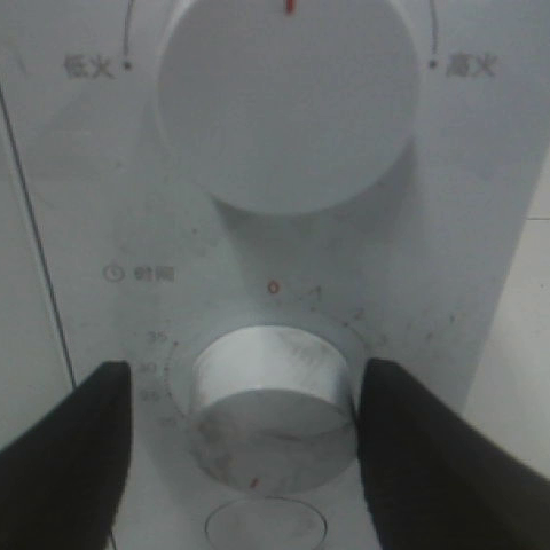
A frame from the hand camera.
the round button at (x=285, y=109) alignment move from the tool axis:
Right 0.01 m and up 0.06 m
